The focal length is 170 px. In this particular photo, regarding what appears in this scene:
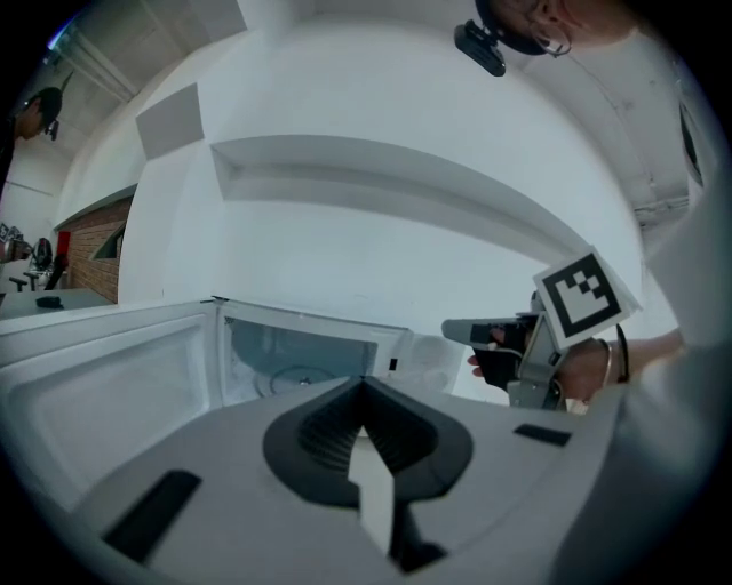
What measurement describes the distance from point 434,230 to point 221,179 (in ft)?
2.691

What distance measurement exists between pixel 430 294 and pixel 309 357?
1.490 feet

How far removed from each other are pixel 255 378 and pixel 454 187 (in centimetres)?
86.1

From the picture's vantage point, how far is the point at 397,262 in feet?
1.875

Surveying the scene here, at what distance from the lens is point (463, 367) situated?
23.36 inches

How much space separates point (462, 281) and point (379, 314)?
0.338 meters

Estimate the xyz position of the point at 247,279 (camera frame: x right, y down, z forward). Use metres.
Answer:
(-0.409, -0.044, 0.533)

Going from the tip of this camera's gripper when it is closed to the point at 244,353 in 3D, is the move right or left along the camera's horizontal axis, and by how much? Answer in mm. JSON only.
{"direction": "left", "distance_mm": 310}

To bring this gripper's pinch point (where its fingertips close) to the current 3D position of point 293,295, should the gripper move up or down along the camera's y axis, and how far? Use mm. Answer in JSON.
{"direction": "up", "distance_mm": 42}

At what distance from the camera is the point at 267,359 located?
1.482 ft

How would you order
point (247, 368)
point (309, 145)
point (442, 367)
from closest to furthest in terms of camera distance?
point (442, 367)
point (247, 368)
point (309, 145)

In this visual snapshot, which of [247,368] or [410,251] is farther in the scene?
[410,251]

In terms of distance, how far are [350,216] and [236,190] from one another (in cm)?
47.0

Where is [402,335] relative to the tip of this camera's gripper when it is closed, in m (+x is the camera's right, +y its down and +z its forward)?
(0.053, 0.019, 0.168)

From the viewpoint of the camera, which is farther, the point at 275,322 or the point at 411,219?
the point at 411,219

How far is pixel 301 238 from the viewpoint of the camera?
54.4 cm

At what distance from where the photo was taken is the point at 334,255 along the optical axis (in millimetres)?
555

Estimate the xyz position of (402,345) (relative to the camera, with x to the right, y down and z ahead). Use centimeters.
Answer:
(6.1, 8.9, 27.5)

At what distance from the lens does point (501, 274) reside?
1.994ft

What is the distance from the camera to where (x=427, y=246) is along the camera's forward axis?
579 millimetres

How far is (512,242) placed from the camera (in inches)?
23.99

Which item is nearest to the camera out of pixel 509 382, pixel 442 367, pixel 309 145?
pixel 509 382

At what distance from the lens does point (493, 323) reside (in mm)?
147

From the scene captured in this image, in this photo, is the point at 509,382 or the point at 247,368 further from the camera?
the point at 247,368

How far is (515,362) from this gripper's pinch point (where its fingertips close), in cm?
14.3

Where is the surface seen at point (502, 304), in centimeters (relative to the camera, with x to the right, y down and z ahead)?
(57.8, 5.3, 61.2)

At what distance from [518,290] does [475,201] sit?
1.425 ft
